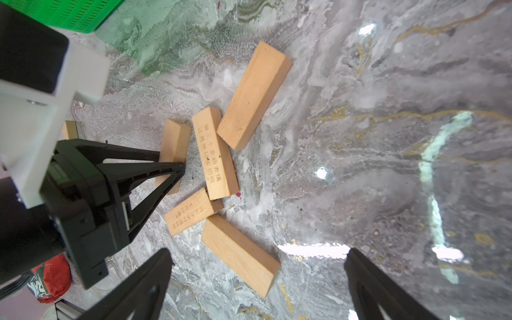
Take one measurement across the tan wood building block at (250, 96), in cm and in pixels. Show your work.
True size: about 2.8 cm
Opposite edges: (236, 89), (268, 106)
Size in the image = sqrt((268 - 236)^2 + (106 - 89)^2) = 36 px
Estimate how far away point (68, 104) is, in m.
0.10
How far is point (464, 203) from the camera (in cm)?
9.2
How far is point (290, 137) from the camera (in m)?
0.14
